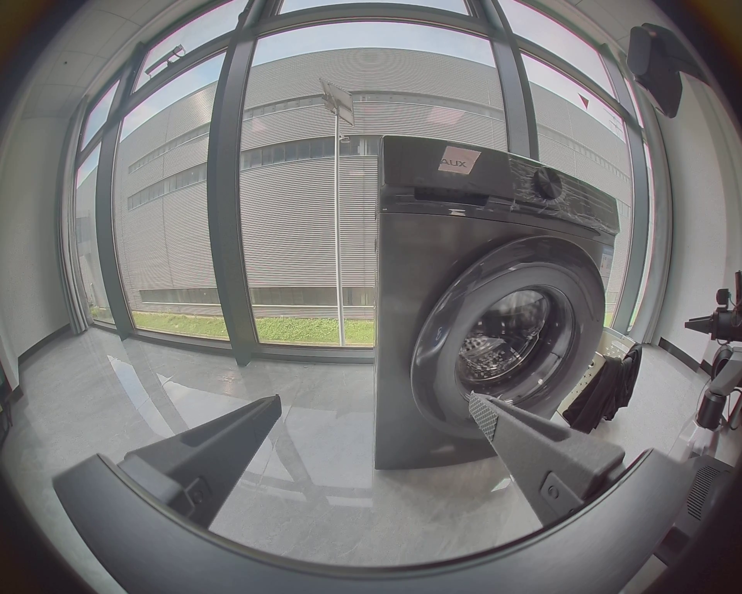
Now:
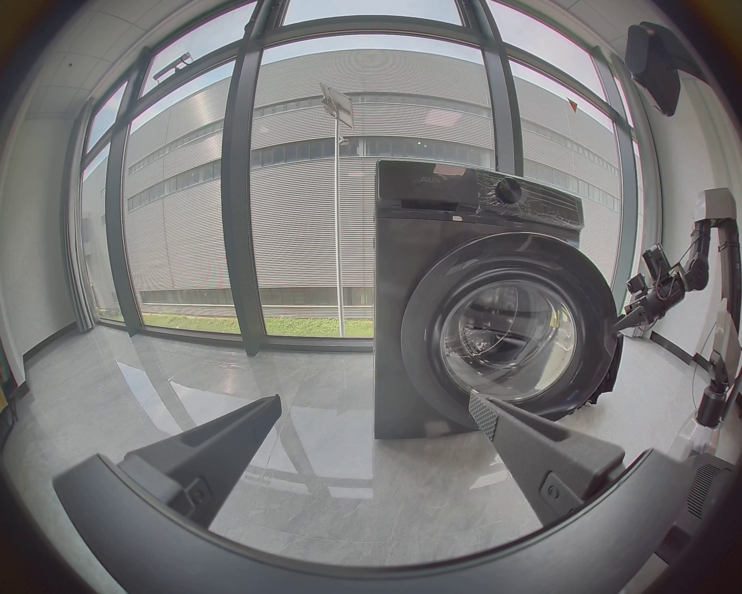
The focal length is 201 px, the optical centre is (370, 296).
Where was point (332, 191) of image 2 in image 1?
[332, 190]
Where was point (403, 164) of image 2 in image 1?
[416, 141]
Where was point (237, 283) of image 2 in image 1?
[224, 286]
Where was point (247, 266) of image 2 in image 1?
[236, 269]
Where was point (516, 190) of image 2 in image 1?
[556, 184]
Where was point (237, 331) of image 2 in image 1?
[227, 337]
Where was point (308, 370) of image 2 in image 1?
[303, 384]
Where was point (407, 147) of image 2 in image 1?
hidden
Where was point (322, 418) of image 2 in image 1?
[317, 442]
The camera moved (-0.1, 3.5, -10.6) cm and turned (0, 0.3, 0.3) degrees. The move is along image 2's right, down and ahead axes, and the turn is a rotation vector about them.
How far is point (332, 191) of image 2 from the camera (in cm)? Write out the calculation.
Match in image 1: (332, 190)
Lens distortion: too large to triangulate
Depth by eye ~ 96.7 cm
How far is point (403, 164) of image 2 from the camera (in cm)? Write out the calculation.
Match in image 1: (416, 141)
Lens distortion: too large to triangulate
Depth by eye ~ 35.7 cm
